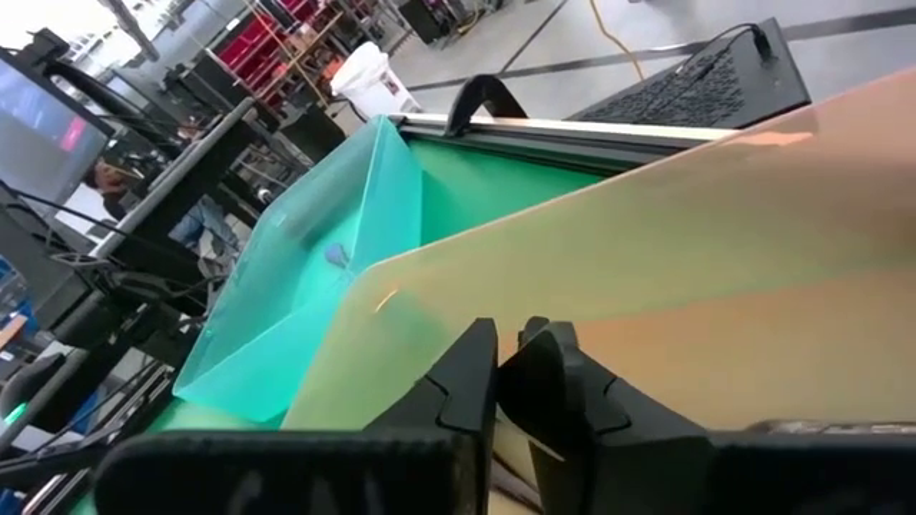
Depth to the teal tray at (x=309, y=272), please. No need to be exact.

500 millimetres or so.

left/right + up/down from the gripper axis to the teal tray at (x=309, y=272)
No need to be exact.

You'd move 176 millimetres left and 132 millimetres down.

